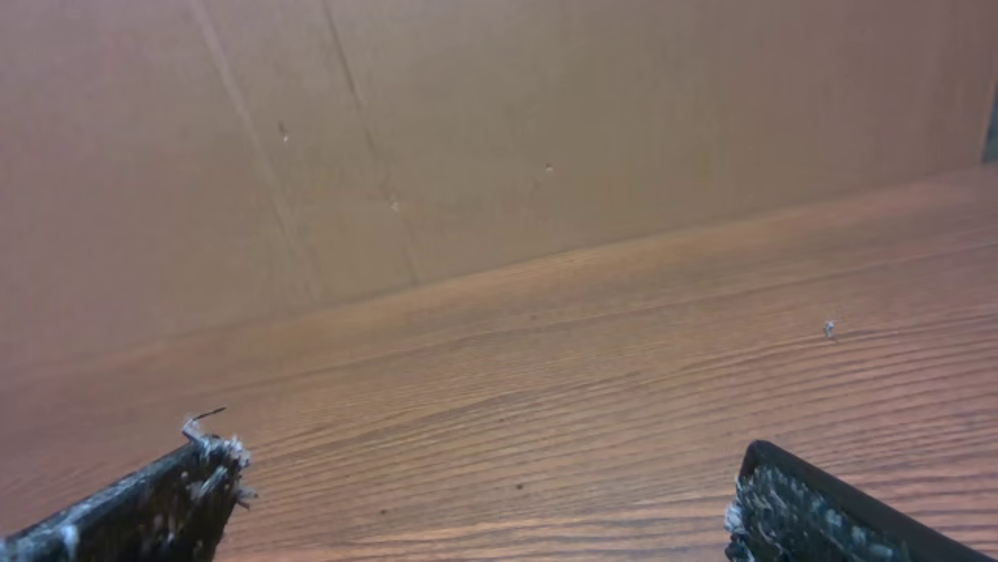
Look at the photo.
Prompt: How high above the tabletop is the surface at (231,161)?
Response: 0.21 m

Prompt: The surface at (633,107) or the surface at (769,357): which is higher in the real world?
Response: The surface at (633,107)

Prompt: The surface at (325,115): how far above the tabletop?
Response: 0.23 m

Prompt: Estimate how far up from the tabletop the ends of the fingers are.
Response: 0.18 m

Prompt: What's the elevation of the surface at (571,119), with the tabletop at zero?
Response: 0.16 m

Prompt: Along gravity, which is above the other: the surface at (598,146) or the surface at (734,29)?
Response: The surface at (734,29)

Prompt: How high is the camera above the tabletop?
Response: 0.25 m

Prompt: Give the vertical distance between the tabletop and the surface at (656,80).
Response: 0.17 m

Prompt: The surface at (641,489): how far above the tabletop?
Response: 0.00 m

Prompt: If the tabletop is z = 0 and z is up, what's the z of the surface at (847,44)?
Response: 0.16 m

